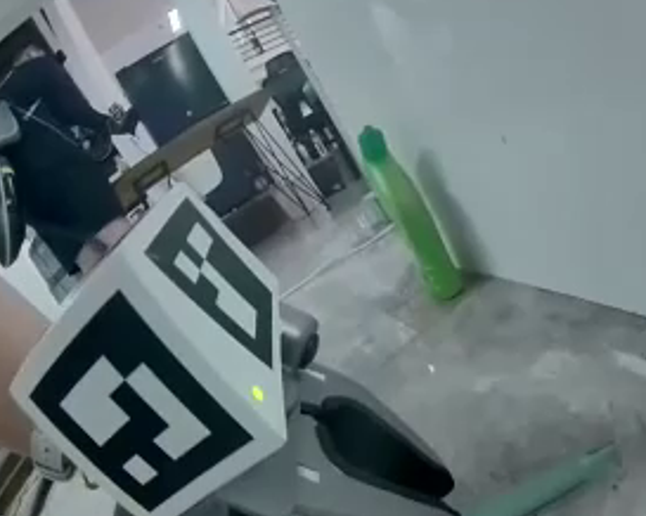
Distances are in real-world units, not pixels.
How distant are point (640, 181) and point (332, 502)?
0.920 feet

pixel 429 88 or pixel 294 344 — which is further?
pixel 429 88

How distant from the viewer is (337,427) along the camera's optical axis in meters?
0.193

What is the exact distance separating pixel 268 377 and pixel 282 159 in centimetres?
297.5

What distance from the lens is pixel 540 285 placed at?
1.170 feet

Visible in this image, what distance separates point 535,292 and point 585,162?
17.5 centimetres

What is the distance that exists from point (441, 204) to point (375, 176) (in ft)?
0.318

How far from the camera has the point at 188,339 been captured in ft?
0.334

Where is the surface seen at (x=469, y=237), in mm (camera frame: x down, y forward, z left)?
(-33, 444, -180)

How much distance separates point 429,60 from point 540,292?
0.892 ft

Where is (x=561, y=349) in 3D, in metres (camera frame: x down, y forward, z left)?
(0.074, 0.267, -0.211)

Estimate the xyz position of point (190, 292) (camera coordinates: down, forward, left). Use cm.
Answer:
(0.9, 11.9, 4.1)

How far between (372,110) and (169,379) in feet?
1.522

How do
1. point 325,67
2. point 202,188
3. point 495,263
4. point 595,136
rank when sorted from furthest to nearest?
point 202,188 → point 325,67 → point 495,263 → point 595,136

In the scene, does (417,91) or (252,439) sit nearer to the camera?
(252,439)

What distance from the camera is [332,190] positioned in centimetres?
309.2

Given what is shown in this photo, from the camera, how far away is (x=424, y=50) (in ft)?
1.148

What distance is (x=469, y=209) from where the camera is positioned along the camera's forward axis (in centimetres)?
41.3

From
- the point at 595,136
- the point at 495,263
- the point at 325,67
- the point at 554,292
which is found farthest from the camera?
the point at 325,67

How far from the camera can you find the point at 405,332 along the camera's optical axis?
1.522 feet

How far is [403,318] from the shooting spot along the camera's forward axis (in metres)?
0.502

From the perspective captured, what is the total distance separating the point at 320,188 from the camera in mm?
3057

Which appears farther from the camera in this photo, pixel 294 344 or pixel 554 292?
pixel 554 292
